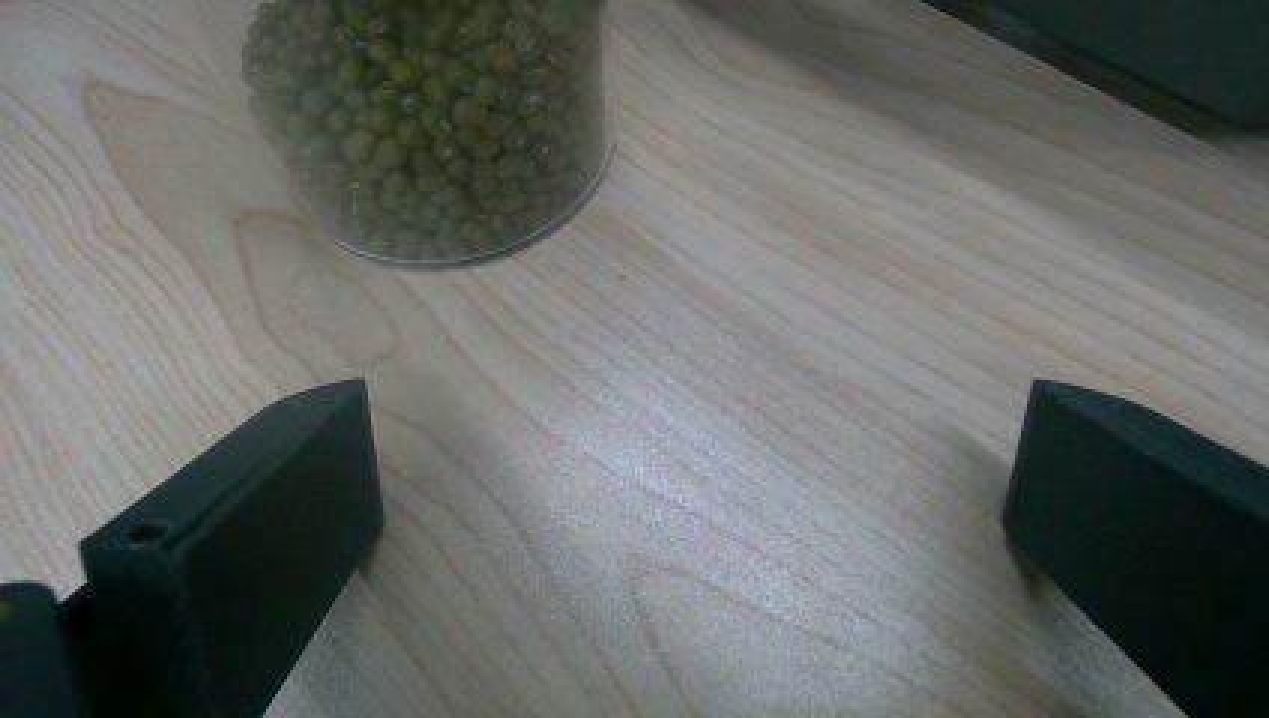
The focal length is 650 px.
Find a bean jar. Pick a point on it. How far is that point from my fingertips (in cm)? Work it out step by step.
Where the fingertips would meet: pixel (684, 409), depth ~ 11.2 cm
Bean jar: pixel (429, 106), depth ~ 9.0 cm
Ahead = object depth - fingertip depth = 9.0 - 11.2 = -2.2 cm
Right of the fingertips ~ -3.7 cm
Down from the fingertips ~ -4.4 cm
Total distance = sqrt(ahead**2 + right**2 + down**2) = sqrt((-2.2)**2 + (-3.7)**2 + (-4.4)**2) = 6.2 cm
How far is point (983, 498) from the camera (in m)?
0.095
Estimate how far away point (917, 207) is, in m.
0.120
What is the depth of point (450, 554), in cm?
9.3
